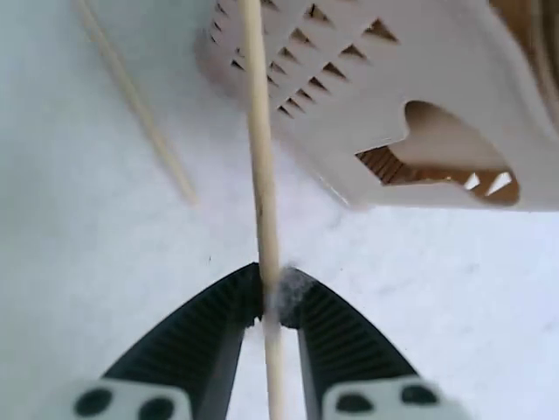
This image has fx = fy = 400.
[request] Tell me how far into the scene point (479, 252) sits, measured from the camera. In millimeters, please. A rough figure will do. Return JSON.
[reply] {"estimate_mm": 336}
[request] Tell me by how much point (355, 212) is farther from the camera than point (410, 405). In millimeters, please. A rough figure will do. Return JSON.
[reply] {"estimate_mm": 219}
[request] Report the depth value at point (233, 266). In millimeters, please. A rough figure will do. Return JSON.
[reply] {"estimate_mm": 267}
